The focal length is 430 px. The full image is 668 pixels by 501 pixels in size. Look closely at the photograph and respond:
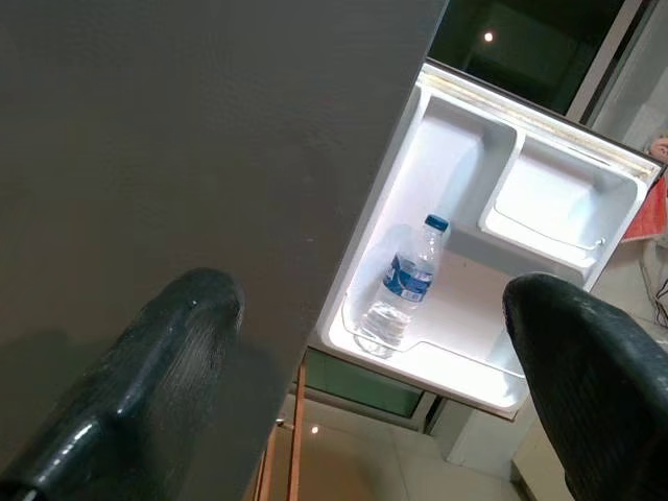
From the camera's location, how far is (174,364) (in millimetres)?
66

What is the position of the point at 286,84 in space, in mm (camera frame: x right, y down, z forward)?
(-26, -85, 212)

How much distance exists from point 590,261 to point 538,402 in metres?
0.57

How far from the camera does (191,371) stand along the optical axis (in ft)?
0.24

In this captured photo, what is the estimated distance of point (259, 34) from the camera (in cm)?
20.4

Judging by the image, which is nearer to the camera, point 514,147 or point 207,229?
point 207,229

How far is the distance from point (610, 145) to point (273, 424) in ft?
1.77

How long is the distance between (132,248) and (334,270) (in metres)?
0.11

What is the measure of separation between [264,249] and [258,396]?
0.09 meters

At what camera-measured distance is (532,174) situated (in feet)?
1.88

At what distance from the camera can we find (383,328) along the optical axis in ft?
2.00

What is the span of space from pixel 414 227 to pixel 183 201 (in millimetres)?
422

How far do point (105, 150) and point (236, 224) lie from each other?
7.4 centimetres

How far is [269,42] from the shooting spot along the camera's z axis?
0.21 meters

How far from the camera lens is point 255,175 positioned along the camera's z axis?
8.82 inches

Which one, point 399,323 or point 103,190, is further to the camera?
point 399,323

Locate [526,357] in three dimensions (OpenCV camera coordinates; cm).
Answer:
(4.1, 2.2, 9.3)

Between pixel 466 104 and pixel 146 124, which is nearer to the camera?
pixel 146 124

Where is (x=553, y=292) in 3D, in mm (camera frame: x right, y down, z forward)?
(43, 7, 85)

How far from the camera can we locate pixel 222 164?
0.725ft

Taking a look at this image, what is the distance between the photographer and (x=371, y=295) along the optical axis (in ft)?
2.05
